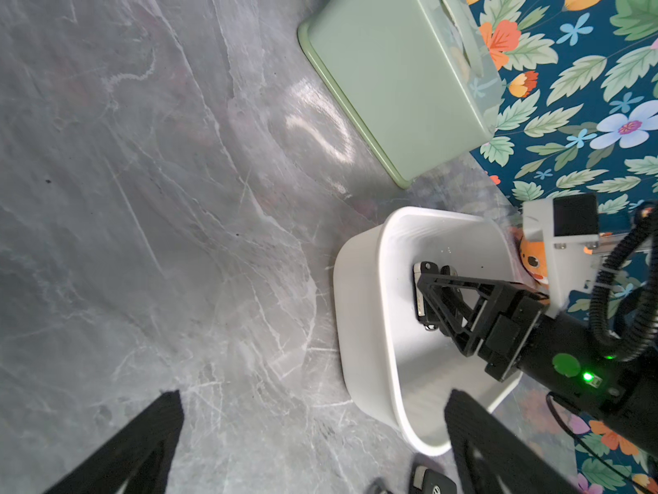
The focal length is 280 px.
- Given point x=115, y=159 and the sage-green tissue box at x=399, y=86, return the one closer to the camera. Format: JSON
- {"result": "point x=115, y=159"}
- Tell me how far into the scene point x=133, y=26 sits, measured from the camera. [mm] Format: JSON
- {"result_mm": 169}
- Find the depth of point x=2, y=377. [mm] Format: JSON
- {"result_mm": 112}
